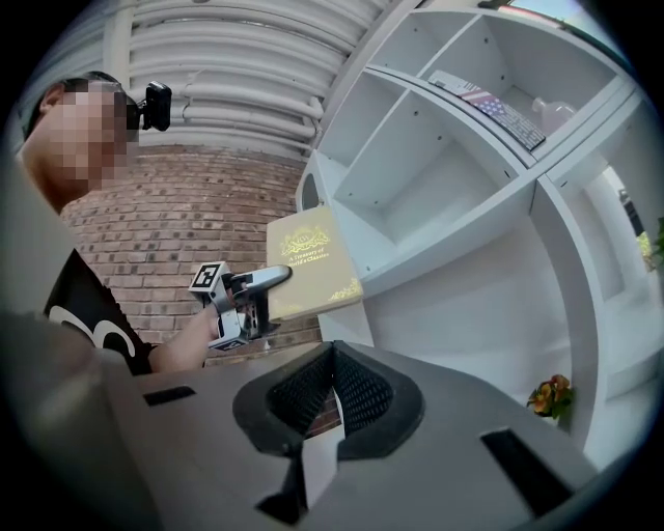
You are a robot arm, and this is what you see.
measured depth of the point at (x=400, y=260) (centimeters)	30
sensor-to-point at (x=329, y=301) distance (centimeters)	24
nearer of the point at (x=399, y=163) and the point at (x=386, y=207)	point at (x=399, y=163)
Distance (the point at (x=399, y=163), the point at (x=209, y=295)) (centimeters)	59
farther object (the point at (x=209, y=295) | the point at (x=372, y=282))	point at (x=372, y=282)
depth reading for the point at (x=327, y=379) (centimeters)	9
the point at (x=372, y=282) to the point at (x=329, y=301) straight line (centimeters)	21
